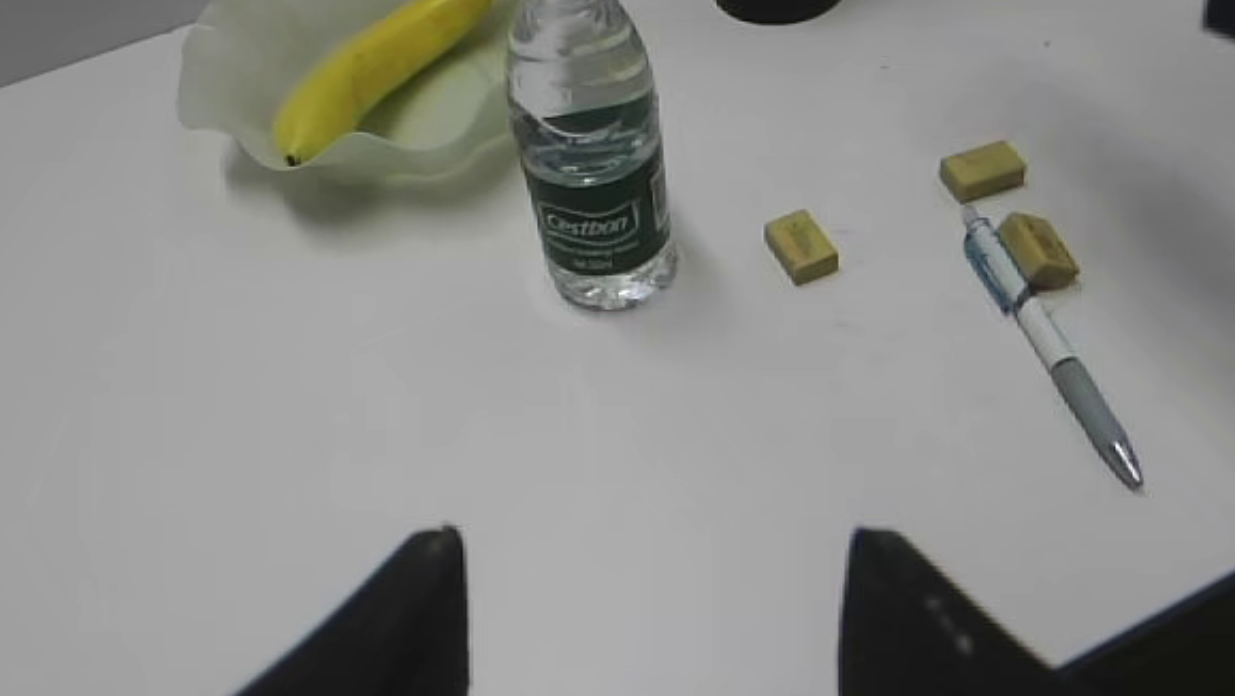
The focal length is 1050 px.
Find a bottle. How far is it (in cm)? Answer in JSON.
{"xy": [579, 77], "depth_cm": 38.0}
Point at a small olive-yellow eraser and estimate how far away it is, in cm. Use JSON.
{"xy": [1031, 238], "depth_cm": 44.3}
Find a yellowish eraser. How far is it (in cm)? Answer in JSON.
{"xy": [798, 242], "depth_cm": 46.4}
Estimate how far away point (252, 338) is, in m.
0.480
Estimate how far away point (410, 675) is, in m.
0.096
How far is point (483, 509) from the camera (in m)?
0.406
